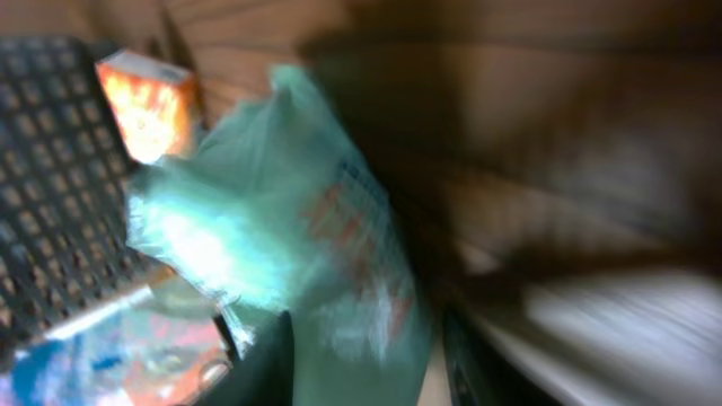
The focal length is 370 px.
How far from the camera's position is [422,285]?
11.0 cm

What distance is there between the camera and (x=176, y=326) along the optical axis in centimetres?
103.8

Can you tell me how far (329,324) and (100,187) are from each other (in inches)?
20.43

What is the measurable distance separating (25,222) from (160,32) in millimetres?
358

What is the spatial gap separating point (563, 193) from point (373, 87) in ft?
0.170

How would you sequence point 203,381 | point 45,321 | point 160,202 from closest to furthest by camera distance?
point 160,202, point 45,321, point 203,381

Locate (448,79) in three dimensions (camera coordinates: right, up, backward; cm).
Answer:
(1.8, 2.5, -7.4)

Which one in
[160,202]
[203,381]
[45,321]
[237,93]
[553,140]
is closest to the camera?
[553,140]

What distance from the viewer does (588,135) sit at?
0.187 feet

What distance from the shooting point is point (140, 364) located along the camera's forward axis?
3.293 ft

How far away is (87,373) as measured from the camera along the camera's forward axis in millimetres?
930

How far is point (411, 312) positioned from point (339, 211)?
0.111 ft

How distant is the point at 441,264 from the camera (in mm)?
99

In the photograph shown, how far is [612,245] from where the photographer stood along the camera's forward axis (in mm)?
61

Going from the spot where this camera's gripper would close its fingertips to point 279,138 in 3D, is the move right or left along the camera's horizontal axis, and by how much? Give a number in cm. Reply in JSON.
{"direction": "left", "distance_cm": 2.1}

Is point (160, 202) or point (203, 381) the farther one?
point (203, 381)

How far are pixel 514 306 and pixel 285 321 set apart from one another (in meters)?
0.053

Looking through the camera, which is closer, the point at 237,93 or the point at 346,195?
the point at 346,195

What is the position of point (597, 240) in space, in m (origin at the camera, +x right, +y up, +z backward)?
(0.041, -0.007, -0.062)

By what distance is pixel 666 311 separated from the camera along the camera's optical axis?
58mm

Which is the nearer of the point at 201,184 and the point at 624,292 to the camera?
the point at 624,292

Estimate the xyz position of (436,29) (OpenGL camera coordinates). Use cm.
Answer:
(1.5, 3.4, -7.2)

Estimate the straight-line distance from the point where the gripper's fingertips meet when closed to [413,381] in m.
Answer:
0.020

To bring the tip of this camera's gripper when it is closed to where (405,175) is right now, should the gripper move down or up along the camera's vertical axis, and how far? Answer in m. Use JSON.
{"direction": "up", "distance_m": 0.042}

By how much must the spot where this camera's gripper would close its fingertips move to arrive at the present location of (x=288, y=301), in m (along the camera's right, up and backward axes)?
(-0.017, 0.010, 0.004)

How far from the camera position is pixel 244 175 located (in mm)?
93
